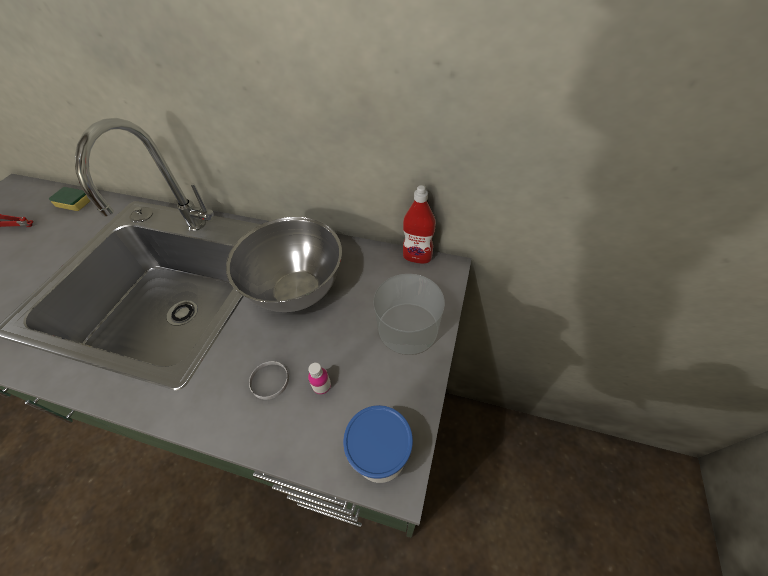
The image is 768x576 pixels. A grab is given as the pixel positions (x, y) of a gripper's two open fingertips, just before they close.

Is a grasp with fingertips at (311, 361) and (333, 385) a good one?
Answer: Yes

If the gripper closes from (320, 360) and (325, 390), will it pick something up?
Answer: Yes

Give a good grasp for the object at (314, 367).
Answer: [[299, 372], [336, 380]]

